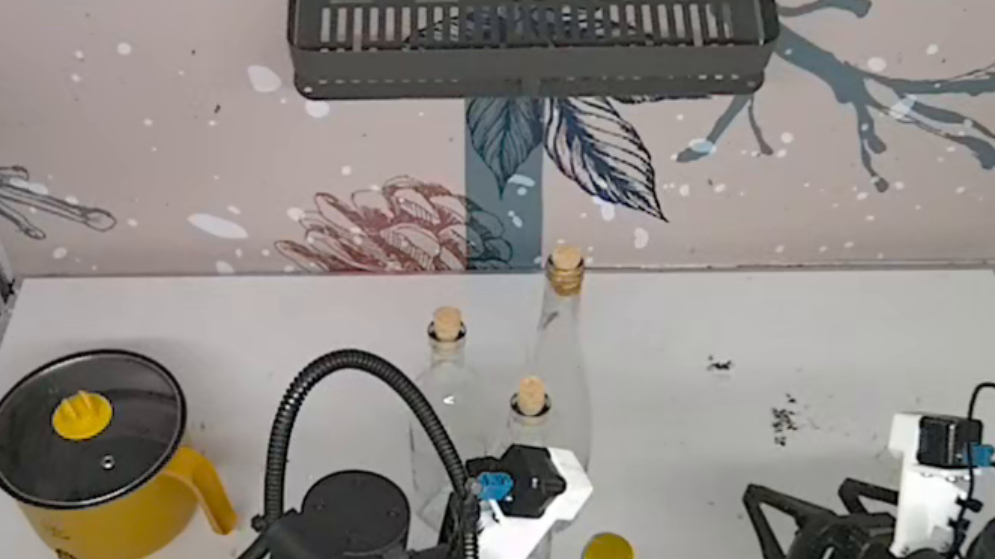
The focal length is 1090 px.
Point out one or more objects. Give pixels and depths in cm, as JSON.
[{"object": "black hanging wire shelf", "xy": [362, 27], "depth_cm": 94.9}, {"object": "yellow pot with glass lid", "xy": [96, 469], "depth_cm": 92.1}]
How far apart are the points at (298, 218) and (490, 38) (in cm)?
30.2
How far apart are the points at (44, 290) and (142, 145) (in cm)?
22.8
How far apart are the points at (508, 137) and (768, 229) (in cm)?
31.6
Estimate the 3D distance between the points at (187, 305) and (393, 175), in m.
0.275
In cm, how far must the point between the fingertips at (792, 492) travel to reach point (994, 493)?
15.0
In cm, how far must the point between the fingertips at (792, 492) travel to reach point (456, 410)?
26.5
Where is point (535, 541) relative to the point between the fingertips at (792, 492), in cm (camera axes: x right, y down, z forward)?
-20.0, 0.6, -19.0
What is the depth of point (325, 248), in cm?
124.8
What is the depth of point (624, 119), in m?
1.130
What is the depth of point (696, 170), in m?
1.181
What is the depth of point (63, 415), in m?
0.935
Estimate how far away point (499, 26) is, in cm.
106.9
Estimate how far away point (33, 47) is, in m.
1.054
